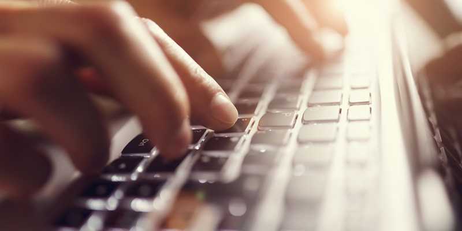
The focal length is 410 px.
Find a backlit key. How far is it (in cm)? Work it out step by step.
Location: (277, 120)
Opposite edges: (258, 123), (296, 117)
Size in pixels = sqrt((296 - 258)**2 + (123 - 117)**2) = 38 px
Real size ~ 1.5 cm
Depth = focal length * real size / size in pixels = 410 * 1.5 / 38 = 16.2 cm
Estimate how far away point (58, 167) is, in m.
0.156
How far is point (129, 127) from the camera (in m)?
0.177
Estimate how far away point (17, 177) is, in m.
0.141
